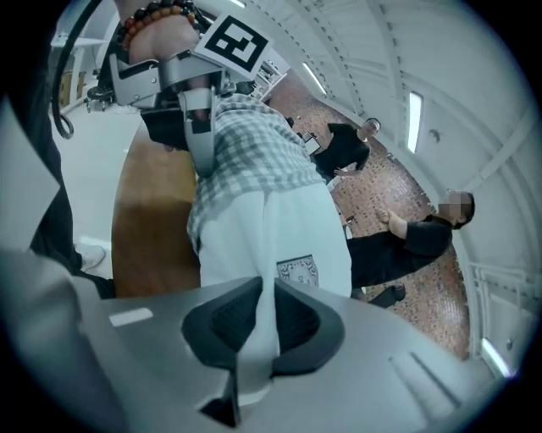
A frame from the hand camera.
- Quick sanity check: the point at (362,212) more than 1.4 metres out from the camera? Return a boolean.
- True
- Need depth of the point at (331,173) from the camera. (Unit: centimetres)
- 158.1 centimetres
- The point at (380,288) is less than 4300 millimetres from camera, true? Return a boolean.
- True
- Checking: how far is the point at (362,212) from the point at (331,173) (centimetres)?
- 178.1 centimetres
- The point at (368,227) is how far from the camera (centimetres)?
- 248.1 centimetres
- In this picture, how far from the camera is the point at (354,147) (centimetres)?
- 134.2 centimetres
